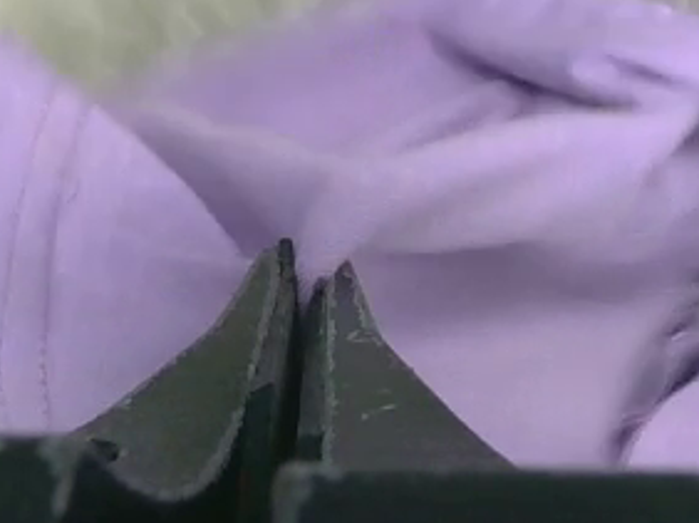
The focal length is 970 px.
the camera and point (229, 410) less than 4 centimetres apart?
no
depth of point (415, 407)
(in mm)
Around 89 millimetres.
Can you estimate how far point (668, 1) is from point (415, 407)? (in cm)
They're about 38.9 centimetres apart.
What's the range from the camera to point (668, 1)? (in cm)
I'd say 42.8 centimetres.
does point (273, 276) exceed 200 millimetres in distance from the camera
no
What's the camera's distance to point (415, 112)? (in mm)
About 322 millimetres.
